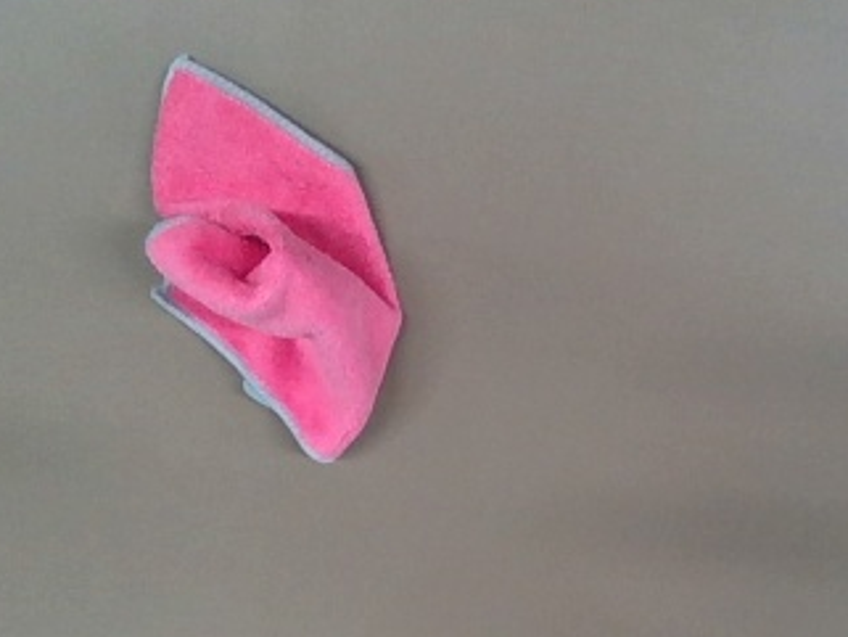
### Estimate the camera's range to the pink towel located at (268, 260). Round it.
0.45 m

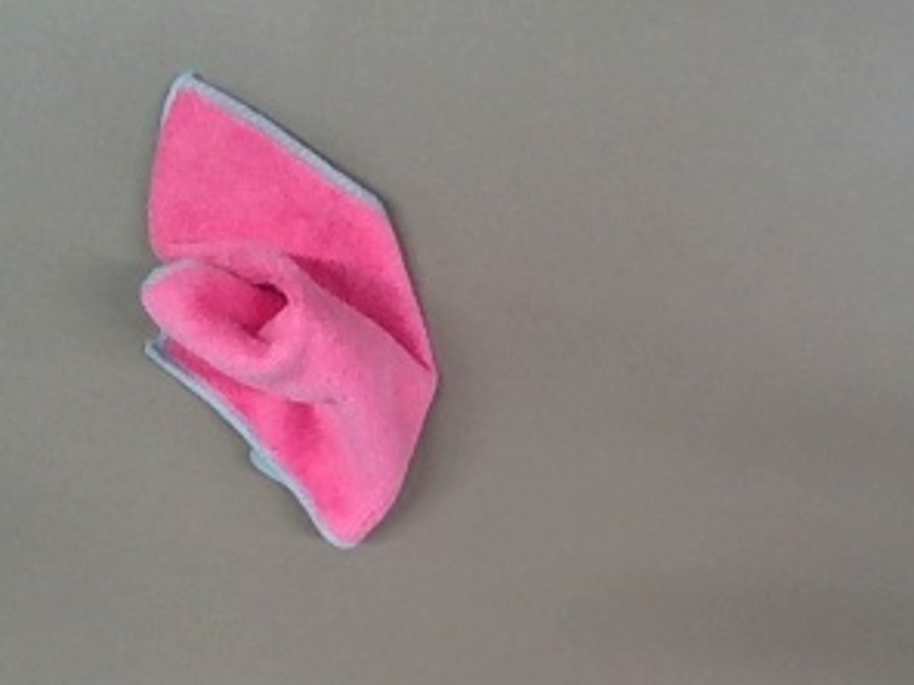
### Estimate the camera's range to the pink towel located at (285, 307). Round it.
0.46 m

